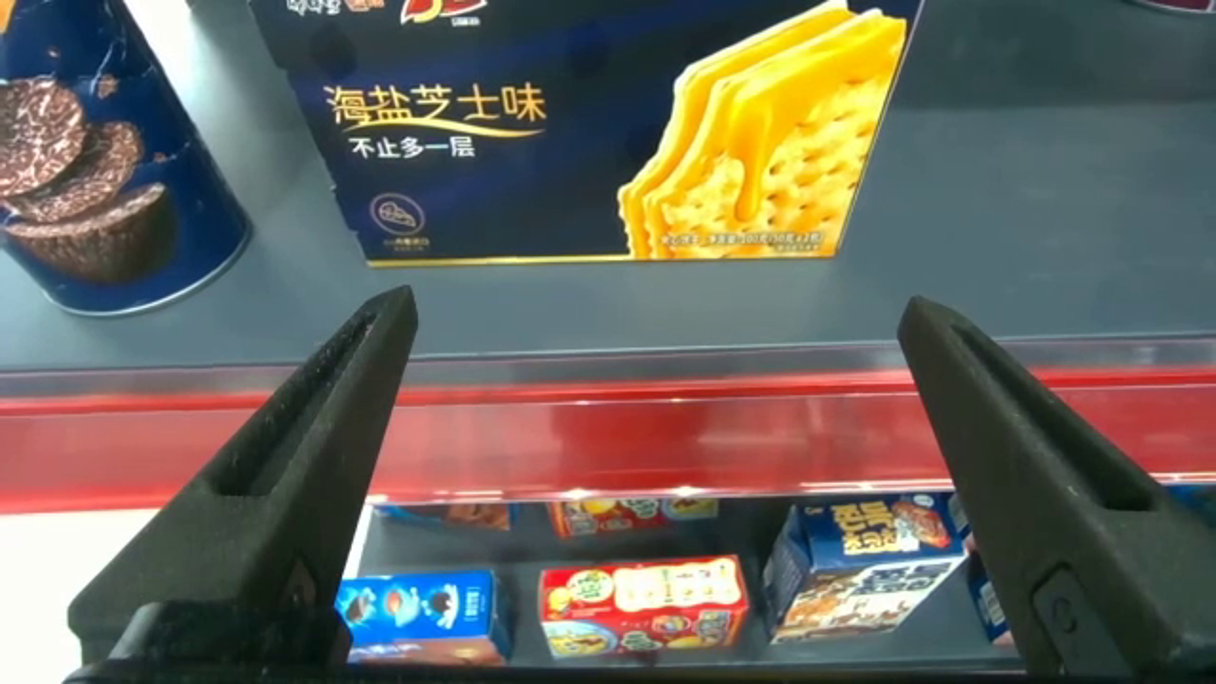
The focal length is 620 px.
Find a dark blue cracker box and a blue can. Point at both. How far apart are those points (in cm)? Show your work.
Dark blue cracker box: at (867, 550), depth ≈ 38.2 cm
Blue can: at (124, 221), depth ≈ 17.8 cm
Difference in the image plane ≈ 34.1 cm
Depth difference = 38.2 - 17.8 = 20.4 cm
Distance = √(difference in the image plane² + depth difference²) = √(34.1² + 20.4²) = 39.7 cm
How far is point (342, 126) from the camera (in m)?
0.167
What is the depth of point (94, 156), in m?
0.166
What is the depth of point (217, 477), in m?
0.079
